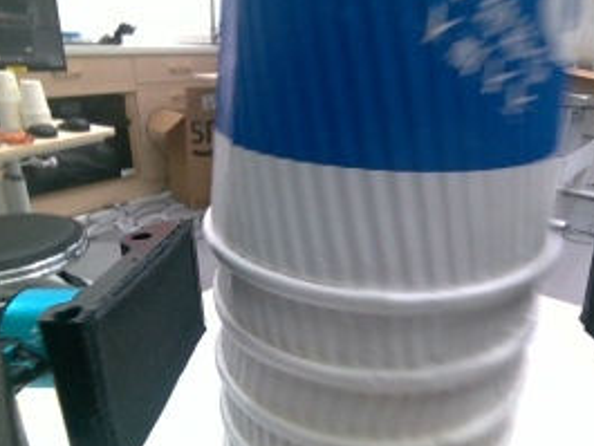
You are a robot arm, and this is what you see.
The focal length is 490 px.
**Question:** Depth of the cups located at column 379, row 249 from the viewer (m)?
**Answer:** Approx. 0.080 m.

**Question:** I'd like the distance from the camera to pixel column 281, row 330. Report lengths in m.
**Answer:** Approx. 0.091 m.

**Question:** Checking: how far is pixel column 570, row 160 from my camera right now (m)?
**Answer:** Approx. 2.713 m.

